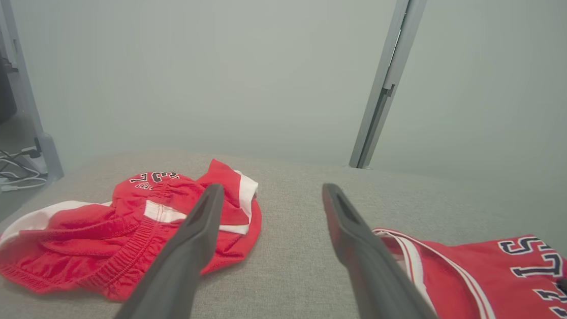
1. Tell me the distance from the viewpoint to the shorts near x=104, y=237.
The z-distance from the camera to the shorts near x=104, y=237 is 217mm.
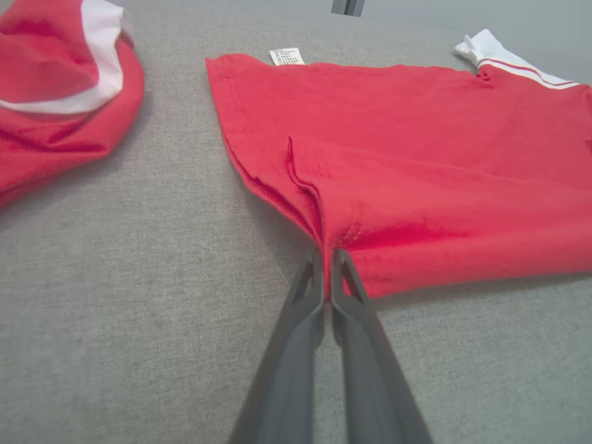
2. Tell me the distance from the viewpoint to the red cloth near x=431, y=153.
The z-distance from the camera to the red cloth near x=431, y=153 is 209mm.
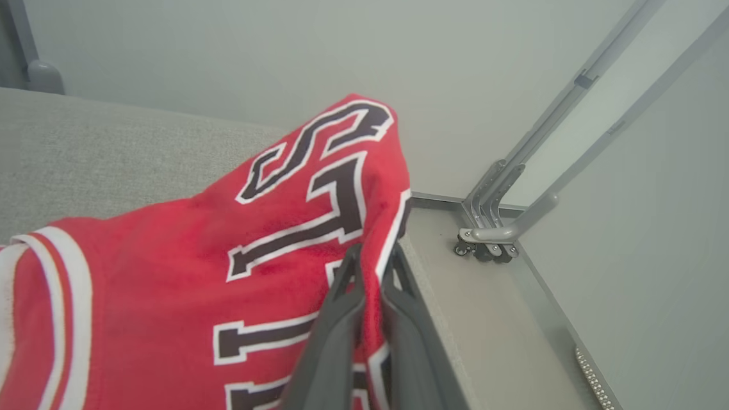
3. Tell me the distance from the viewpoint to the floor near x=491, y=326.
The z-distance from the camera to the floor near x=491, y=326 is 676mm.
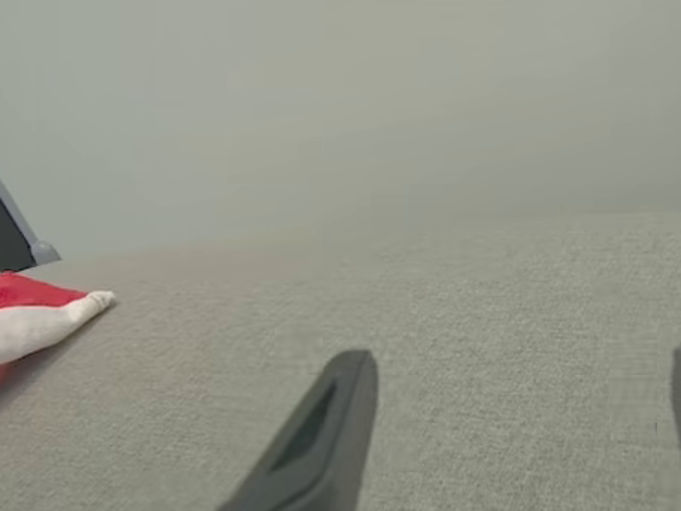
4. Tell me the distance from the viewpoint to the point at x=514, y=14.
The z-distance from the camera to the point at x=514, y=14 is 608mm.
